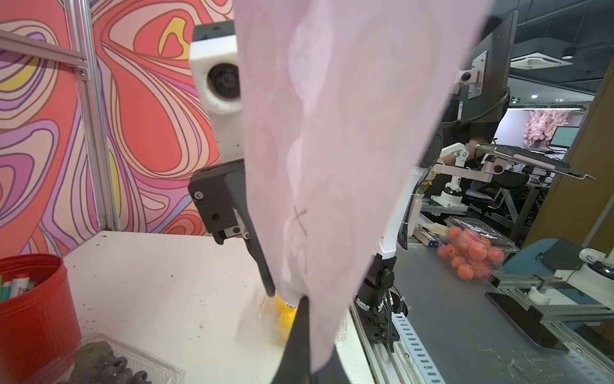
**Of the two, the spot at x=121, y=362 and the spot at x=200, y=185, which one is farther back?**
The spot at x=121, y=362.

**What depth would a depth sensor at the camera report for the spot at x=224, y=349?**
0.397 meters.

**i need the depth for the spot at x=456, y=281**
0.672 meters.

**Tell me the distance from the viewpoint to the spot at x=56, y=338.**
0.316 meters.

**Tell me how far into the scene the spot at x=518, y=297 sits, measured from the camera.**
0.651 meters.

